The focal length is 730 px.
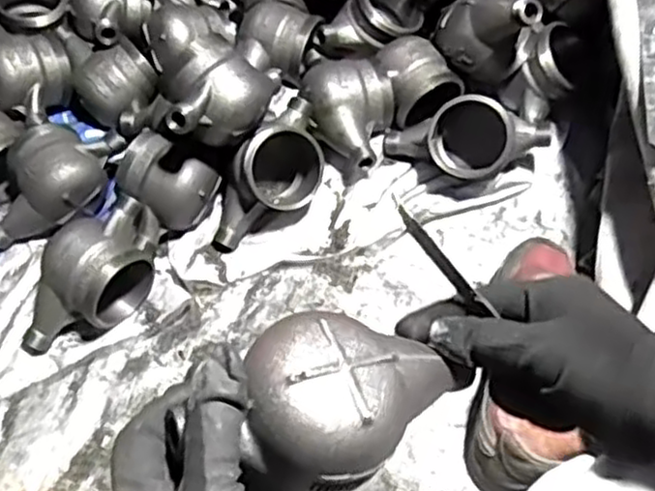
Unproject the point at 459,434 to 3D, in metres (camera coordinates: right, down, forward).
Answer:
(0.114, 0.164, 0.643)

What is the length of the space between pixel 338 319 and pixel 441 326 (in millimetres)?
57

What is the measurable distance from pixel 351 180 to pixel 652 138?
0.925ft

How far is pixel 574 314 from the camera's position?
354 millimetres

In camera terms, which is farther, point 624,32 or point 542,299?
point 624,32

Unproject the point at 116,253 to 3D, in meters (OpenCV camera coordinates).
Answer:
(-0.188, 0.007, 0.647)

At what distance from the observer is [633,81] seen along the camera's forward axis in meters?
0.649

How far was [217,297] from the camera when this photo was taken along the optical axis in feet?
2.306

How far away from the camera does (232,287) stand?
2.326 ft

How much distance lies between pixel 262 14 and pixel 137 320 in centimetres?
35.1

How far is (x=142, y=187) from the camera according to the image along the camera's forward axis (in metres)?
0.692

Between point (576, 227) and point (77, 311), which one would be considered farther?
point (576, 227)

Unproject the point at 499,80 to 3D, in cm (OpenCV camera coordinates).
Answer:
(18.0, -17.3, 77.8)

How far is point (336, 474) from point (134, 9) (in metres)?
0.642

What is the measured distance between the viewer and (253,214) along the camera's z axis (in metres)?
0.728

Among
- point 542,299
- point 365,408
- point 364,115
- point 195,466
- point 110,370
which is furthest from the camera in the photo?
point 364,115

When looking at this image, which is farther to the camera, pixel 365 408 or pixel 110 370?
pixel 110 370

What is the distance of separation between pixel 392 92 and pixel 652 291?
313mm

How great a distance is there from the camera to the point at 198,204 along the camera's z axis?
69.7 cm

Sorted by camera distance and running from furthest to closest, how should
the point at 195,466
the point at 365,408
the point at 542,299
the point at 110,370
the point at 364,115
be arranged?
the point at 364,115
the point at 110,370
the point at 542,299
the point at 365,408
the point at 195,466

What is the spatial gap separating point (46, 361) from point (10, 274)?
0.104m

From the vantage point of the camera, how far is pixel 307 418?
322 mm

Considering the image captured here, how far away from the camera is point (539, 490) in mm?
523
